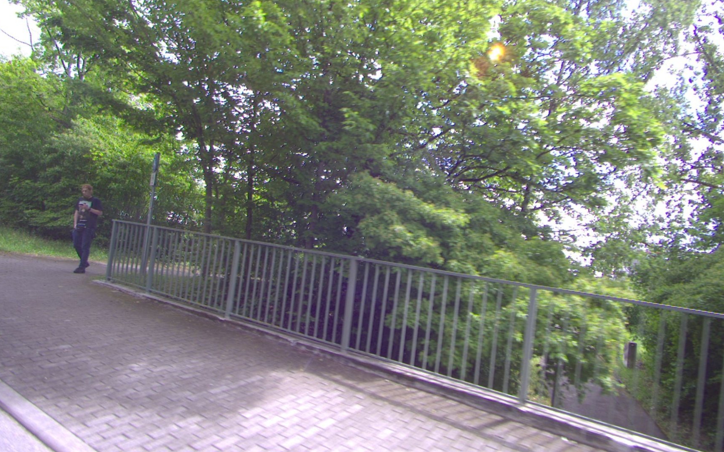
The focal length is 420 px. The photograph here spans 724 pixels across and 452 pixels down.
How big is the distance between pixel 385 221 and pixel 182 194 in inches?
473

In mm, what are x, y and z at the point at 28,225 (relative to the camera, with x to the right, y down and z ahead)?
(-11115, -13, 14375)

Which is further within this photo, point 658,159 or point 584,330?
point 658,159

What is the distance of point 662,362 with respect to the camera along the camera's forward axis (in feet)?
48.4

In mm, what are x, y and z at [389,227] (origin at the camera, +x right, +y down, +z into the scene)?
(342, 12, 5029)

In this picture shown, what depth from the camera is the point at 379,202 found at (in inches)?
199

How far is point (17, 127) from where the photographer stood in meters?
13.7

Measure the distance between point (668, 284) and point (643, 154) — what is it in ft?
32.9

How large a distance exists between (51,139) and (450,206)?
46.8 feet

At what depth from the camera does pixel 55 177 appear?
13.5 metres

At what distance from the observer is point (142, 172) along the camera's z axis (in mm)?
13267

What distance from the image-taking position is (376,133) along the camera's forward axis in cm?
593

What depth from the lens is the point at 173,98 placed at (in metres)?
7.38

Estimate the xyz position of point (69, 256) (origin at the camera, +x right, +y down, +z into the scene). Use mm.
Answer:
(-8031, 815, 11755)

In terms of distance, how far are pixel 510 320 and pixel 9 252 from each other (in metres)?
11.9

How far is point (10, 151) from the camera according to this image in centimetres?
1402

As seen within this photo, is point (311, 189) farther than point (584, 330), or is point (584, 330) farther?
point (311, 189)

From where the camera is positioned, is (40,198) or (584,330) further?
(40,198)

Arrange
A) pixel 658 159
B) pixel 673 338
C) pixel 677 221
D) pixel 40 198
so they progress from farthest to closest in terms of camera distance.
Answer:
pixel 677 221 > pixel 40 198 > pixel 673 338 > pixel 658 159

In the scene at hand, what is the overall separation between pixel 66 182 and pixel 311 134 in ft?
35.3

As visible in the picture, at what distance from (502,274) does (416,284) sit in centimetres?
104

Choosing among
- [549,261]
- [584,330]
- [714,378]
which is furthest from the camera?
[714,378]

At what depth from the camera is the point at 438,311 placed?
5.83 metres
